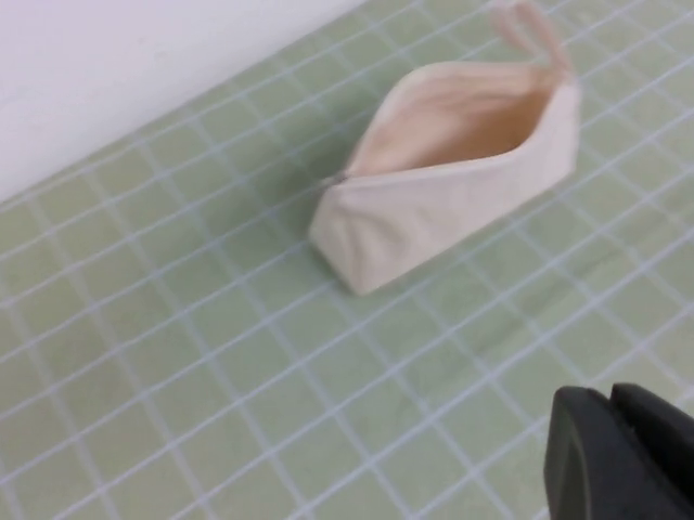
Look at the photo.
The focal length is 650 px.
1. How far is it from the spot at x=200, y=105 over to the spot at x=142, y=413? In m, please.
0.288
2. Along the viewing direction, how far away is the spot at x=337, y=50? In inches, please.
24.5
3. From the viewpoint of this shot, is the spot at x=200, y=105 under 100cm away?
yes
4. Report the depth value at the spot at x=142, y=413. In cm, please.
44.3
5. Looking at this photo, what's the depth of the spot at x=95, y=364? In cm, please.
46.5
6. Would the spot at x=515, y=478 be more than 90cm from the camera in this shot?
no
